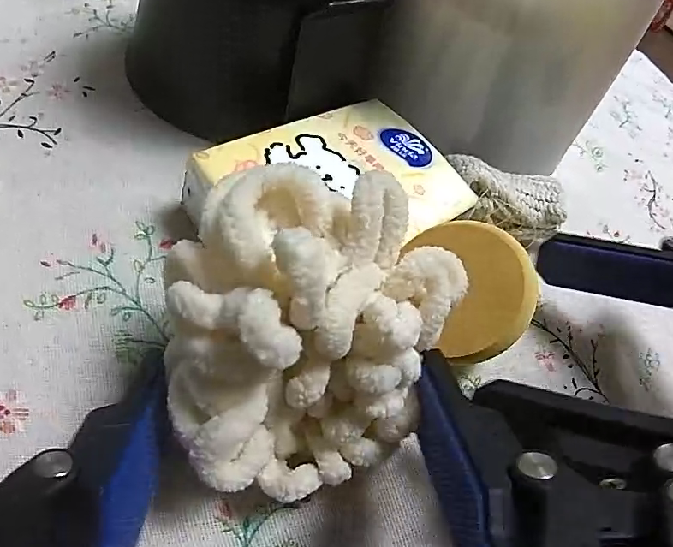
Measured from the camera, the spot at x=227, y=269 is 90 mm away.
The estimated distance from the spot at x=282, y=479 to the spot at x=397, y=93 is 141 mm.
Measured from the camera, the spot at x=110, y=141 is 156 mm away.
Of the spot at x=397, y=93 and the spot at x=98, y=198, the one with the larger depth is the spot at x=397, y=93.
